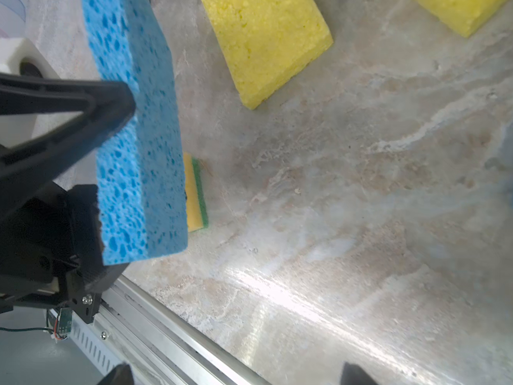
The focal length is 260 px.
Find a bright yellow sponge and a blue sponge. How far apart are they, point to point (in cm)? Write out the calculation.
Bright yellow sponge: at (273, 34), depth ≈ 20.3 cm
Blue sponge: at (141, 157), depth ≈ 10.0 cm
Gap across the image ≈ 13.2 cm
Depth gap = 20.3 - 10.0 = 10.3 cm
Straight-line distance = √(gap across the image² + depth gap²) = √(13.2² + 10.3²) = 16.7 cm
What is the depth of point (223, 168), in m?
0.249
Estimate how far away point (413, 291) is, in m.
0.172
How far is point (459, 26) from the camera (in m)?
0.151
